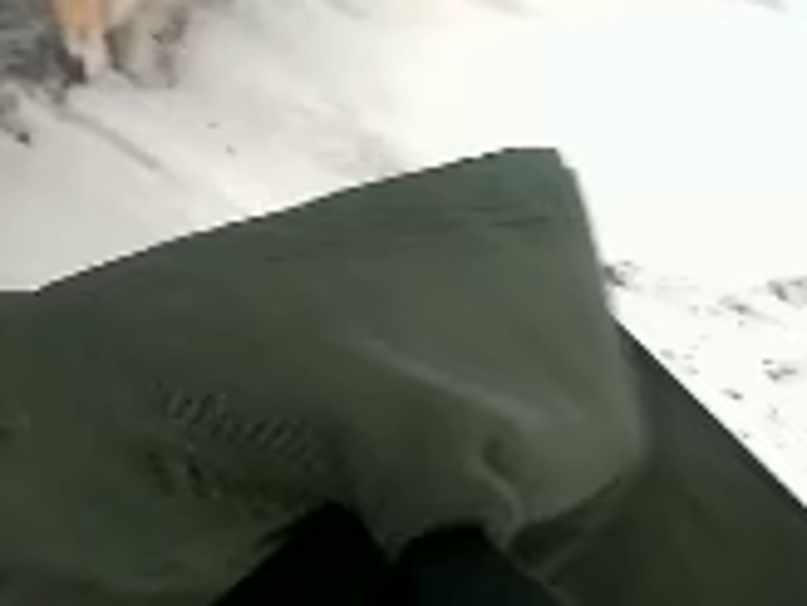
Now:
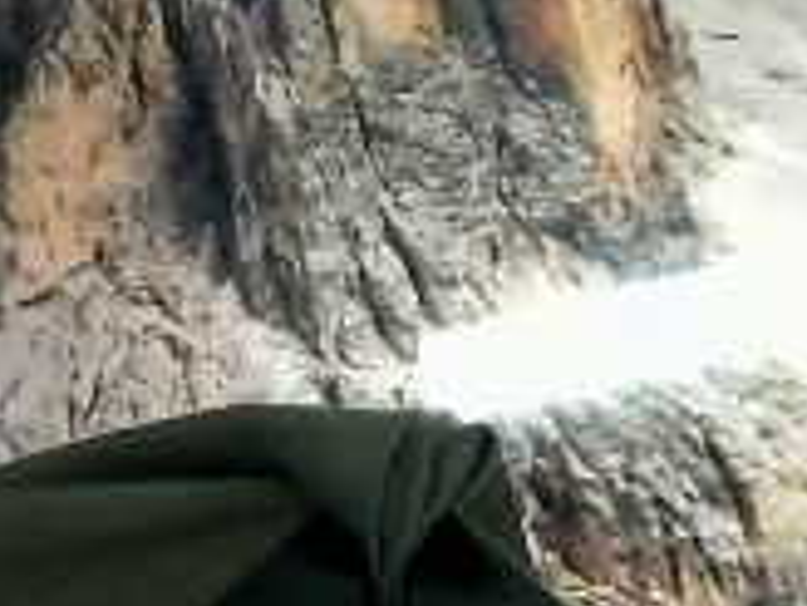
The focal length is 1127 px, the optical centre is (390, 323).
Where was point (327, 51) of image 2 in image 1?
out of view
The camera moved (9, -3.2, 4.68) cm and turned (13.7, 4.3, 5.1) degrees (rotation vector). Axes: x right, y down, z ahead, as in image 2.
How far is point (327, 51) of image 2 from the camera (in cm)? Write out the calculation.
Match in image 1: out of view, so can't triangulate
Depth by eye ≈ 40.0 cm
